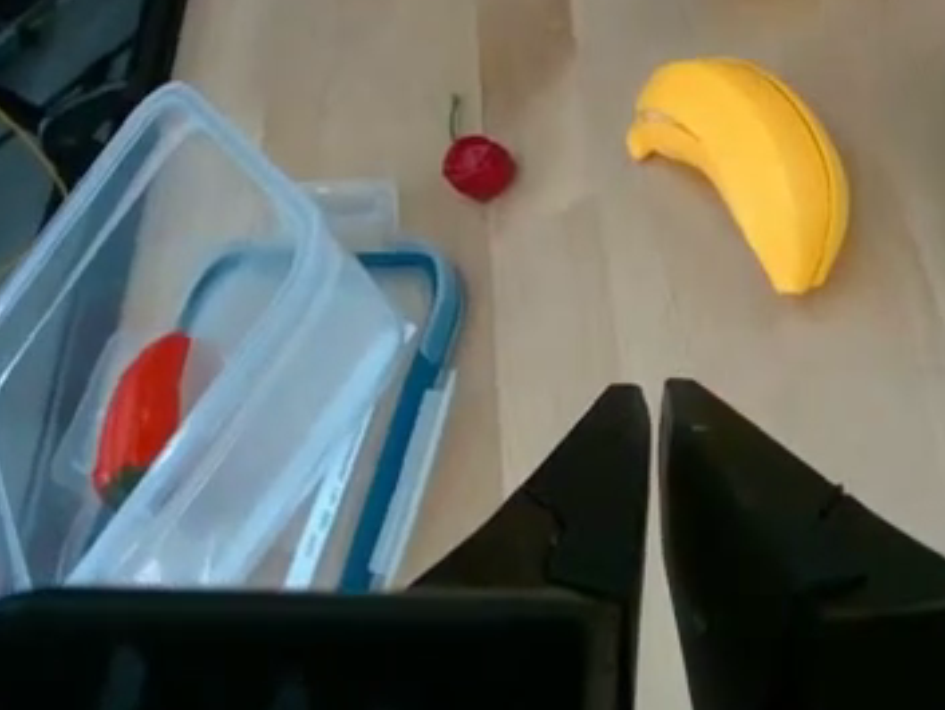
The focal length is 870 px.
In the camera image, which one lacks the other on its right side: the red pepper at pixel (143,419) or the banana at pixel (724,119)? the banana
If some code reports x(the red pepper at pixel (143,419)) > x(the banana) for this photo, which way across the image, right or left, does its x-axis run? left
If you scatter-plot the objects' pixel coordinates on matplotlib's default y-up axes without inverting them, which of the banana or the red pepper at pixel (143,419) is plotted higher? the red pepper
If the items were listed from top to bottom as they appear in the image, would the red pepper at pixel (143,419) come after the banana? yes
